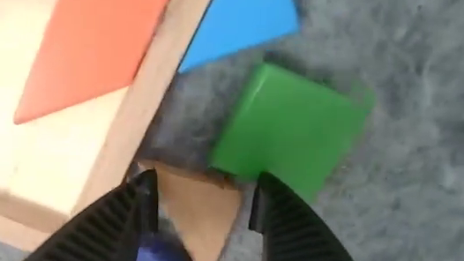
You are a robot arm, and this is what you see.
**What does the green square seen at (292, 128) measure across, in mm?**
36 millimeters

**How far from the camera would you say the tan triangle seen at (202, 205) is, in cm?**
12.3 centimeters

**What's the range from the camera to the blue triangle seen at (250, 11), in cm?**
10.4 centimeters

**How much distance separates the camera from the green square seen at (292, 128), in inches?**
4.5 inches

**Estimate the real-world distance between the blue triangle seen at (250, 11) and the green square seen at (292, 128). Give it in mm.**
35 millimeters

